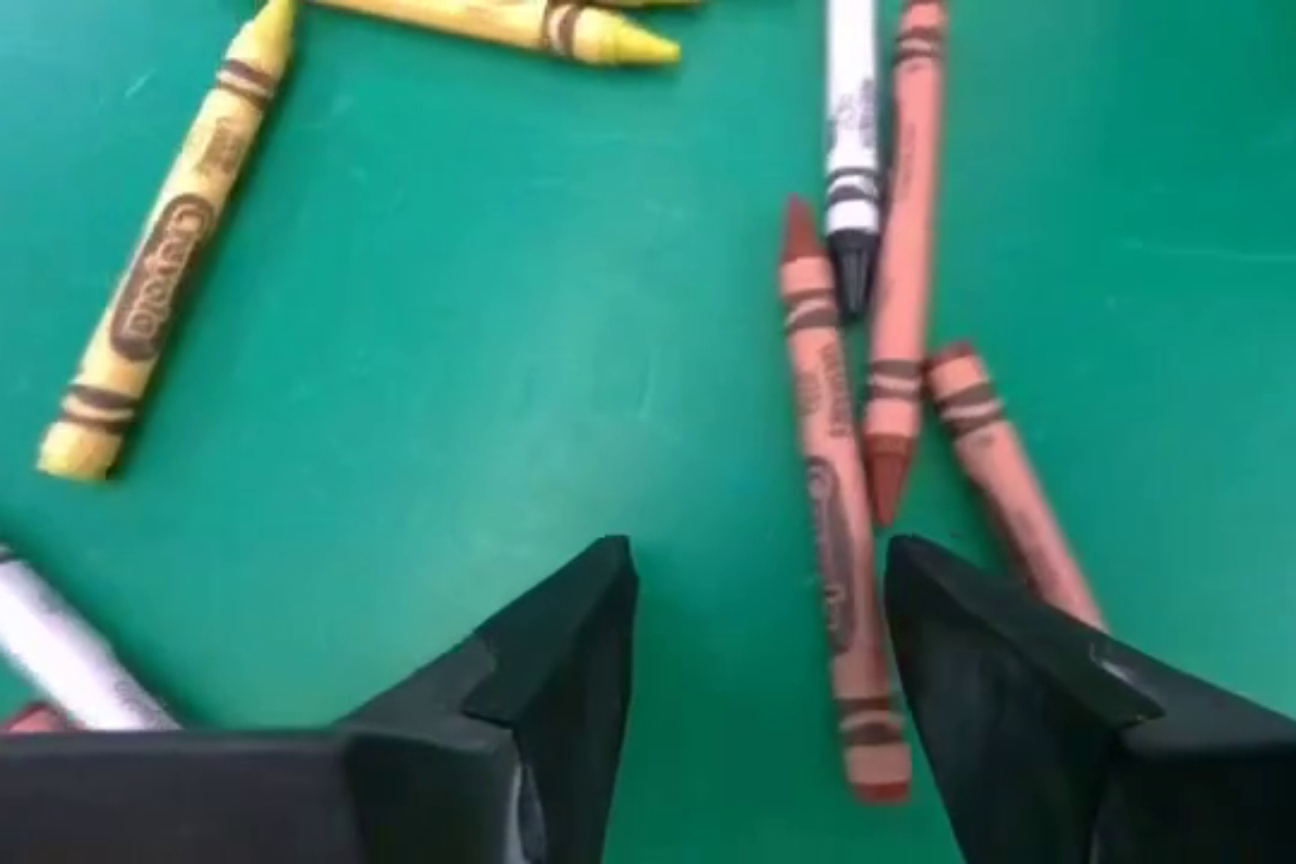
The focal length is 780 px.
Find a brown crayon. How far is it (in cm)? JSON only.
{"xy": [877, 754], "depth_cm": 10.6}
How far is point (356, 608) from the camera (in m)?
0.114
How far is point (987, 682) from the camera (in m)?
0.077
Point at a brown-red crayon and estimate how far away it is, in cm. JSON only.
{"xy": [987, 445], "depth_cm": 11.4}
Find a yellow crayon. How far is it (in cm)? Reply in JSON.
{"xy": [102, 399], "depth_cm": 11.8}
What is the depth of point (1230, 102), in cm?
13.2
